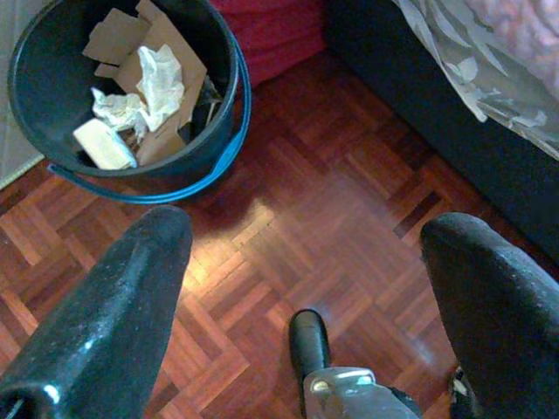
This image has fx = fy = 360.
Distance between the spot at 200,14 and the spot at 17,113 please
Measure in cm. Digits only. 28.1
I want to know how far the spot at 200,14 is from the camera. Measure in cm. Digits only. 51.3
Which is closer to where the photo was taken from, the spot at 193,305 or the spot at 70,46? spot at 70,46
